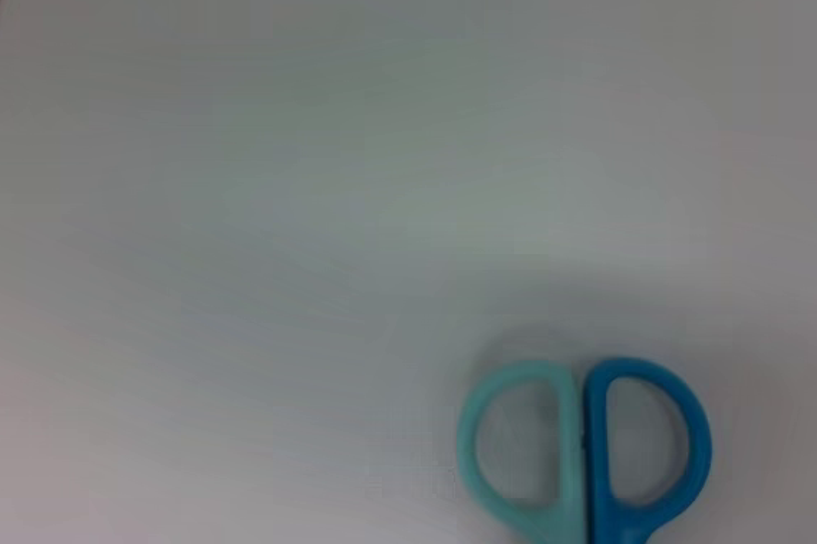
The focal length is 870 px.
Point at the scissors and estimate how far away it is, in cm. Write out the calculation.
Pixel: (615, 521)
Edges: (457, 450), (711, 450)
Apparent size = 711 - 457 = 254 px
True size ~ 5.3 cm
Depth = focal length * true size / apparent size = 870 * 5.3 / 254 = 18.2 cm
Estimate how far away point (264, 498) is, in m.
0.192
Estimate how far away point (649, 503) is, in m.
0.187
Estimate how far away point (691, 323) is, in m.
0.192
